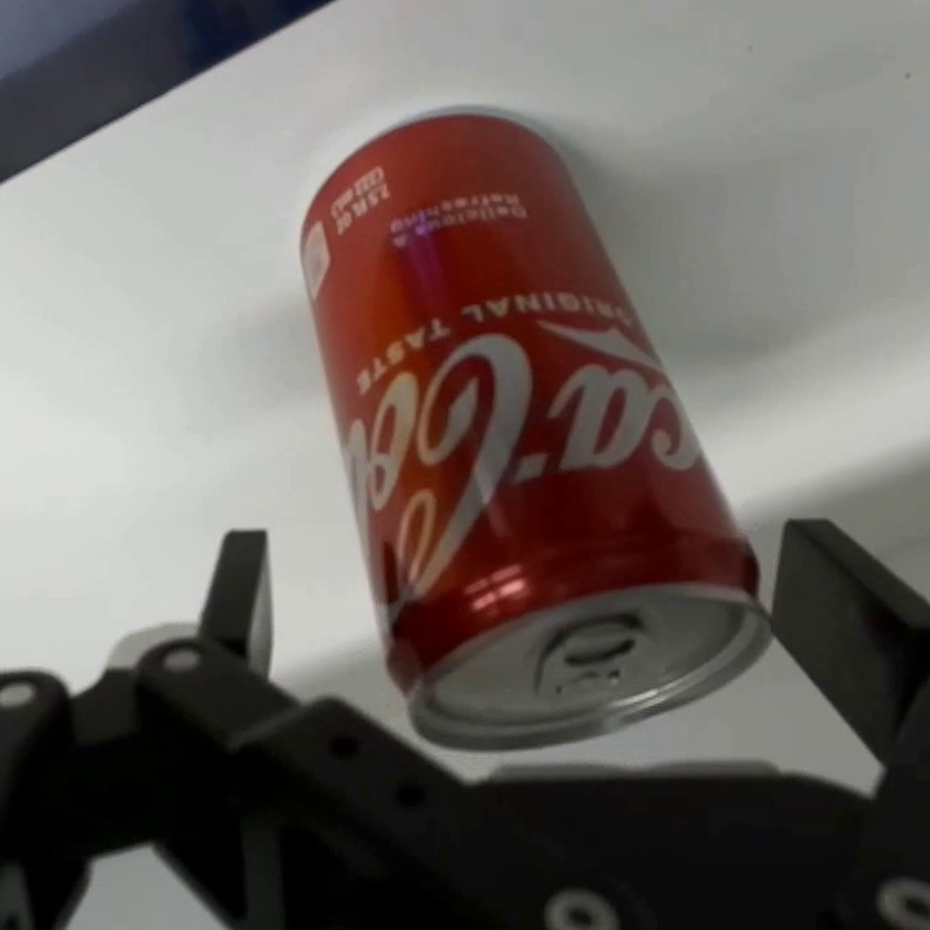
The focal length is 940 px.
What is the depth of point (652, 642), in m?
0.145
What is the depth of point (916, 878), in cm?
7.2
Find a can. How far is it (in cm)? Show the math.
Position in the image: (505, 375)
Opposite edges: (345, 463), (674, 390)
Span in the image = √((674 − 345)² + (463 − 390)²) = 337 px
Real span ≈ 5.7 cm
Depth = focal length × real span / span in the image = 940 × 5.7 / 337 = 15.9 cm
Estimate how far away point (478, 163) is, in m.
0.173
